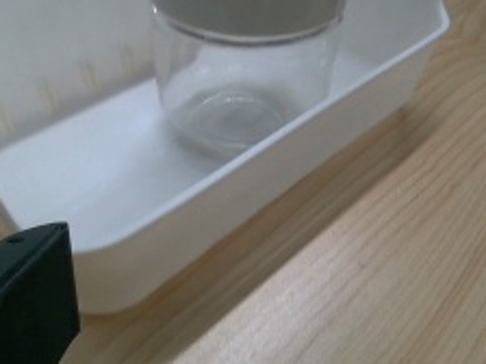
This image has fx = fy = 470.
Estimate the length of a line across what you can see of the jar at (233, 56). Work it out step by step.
True size ≈ 7.3 cm
Edges: (155, 56), (333, 56)
Apparent size = 333 − 155 = 178 px
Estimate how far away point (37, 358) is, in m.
0.079
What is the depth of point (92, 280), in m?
0.144
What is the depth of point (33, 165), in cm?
22.4
